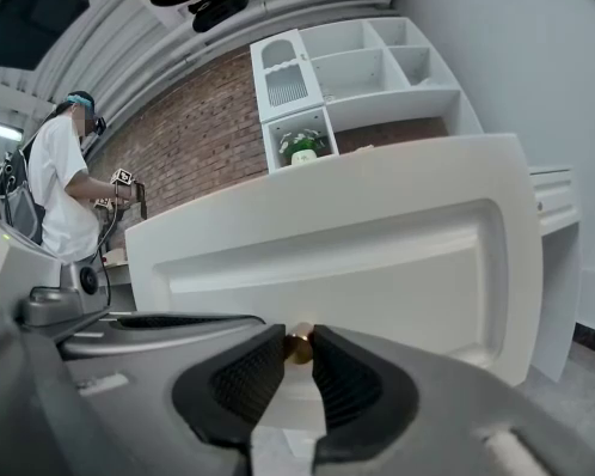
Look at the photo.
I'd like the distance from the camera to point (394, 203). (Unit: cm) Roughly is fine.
10 centimeters
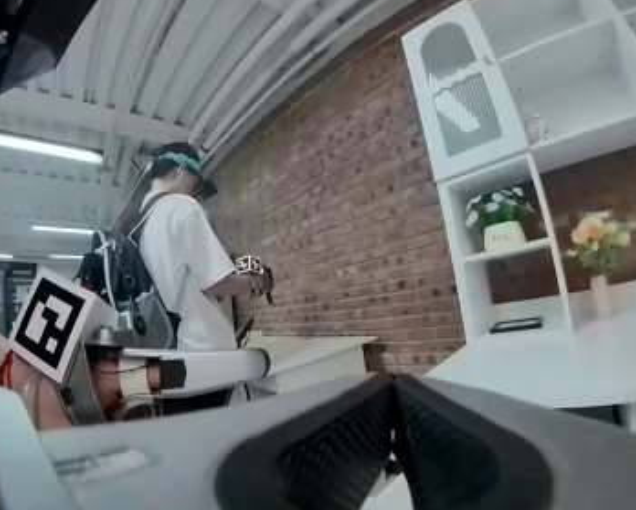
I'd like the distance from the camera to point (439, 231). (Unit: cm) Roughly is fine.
108 centimeters
